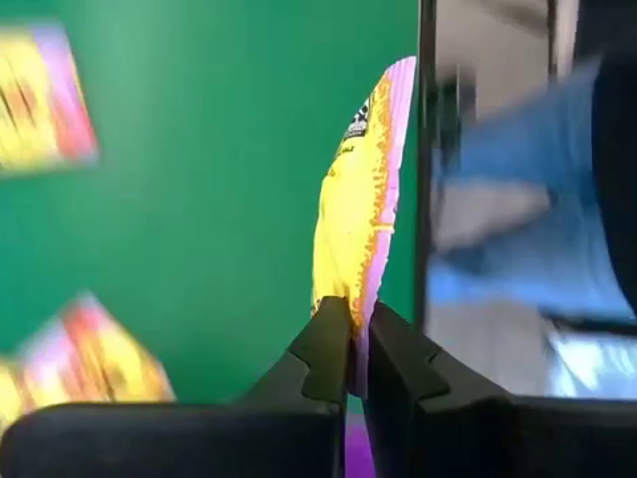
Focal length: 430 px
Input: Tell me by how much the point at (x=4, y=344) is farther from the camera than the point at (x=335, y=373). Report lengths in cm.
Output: 20.7 cm
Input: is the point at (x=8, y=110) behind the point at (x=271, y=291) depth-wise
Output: No
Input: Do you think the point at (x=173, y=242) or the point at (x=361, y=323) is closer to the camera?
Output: The point at (x=361, y=323)
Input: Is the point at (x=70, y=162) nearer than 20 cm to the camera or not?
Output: No
